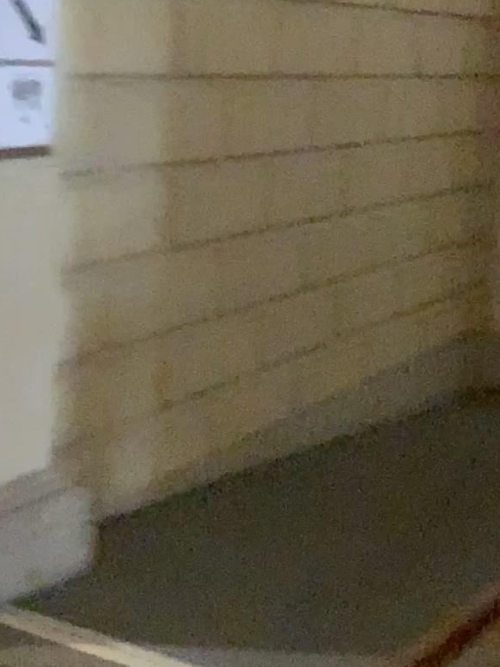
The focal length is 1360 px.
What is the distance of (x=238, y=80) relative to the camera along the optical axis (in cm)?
472

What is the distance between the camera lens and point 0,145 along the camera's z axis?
135 inches

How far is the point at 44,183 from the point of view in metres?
3.66

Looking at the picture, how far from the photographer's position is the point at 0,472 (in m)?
3.66

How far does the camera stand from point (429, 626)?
372 centimetres

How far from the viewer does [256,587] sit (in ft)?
12.7

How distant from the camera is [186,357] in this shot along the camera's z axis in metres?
4.69
